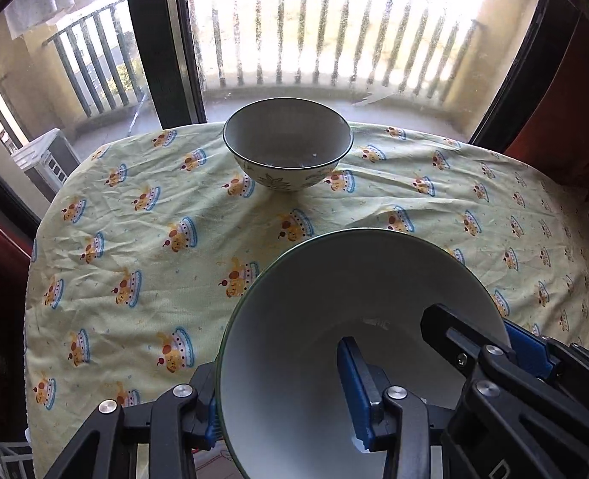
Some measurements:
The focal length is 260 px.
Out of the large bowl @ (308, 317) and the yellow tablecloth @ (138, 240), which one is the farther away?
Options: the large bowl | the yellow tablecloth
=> the yellow tablecloth
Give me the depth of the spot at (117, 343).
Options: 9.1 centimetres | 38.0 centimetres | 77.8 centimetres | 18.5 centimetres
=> 18.5 centimetres
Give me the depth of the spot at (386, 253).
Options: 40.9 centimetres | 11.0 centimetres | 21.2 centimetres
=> 11.0 centimetres
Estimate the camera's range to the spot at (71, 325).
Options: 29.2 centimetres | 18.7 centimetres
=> 18.7 centimetres
